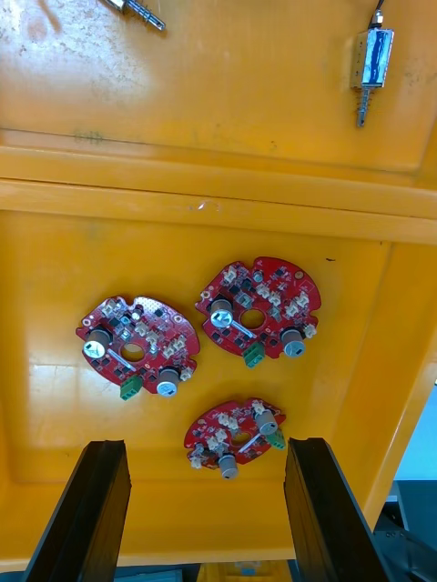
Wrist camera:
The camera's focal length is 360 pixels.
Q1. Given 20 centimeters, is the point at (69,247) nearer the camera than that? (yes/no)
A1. No.

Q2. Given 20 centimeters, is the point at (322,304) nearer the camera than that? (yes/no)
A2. No.

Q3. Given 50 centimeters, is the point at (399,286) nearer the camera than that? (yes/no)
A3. Yes.

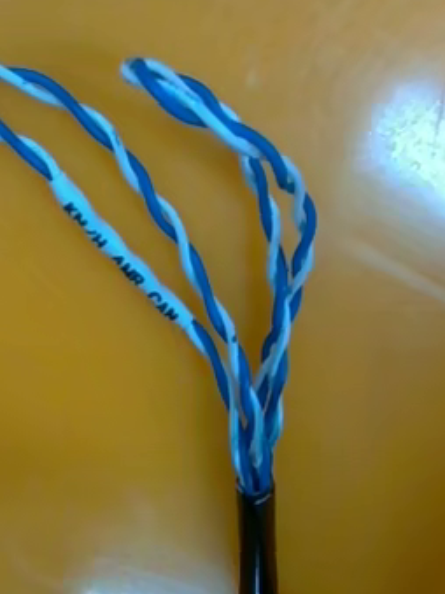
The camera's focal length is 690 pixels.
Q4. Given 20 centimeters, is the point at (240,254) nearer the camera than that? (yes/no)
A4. Yes.

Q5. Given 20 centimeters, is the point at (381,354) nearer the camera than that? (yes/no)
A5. Yes.

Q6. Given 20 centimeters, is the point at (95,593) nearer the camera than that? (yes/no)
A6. Yes.

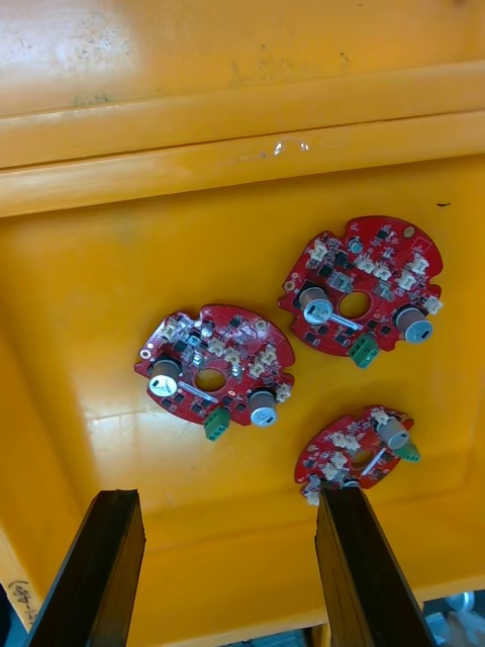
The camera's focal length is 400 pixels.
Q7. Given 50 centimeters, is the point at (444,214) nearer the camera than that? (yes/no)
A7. Yes.

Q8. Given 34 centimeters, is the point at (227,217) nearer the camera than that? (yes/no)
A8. Yes.

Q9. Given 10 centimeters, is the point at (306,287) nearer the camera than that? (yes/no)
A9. No.

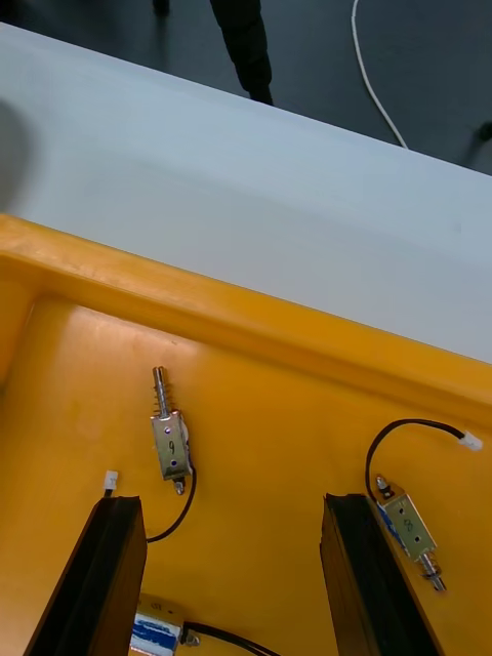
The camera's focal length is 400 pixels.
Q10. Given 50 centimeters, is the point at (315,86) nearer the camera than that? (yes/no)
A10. No.

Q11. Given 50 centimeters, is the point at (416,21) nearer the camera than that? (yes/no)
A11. No.

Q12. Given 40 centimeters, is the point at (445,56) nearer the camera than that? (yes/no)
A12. No.

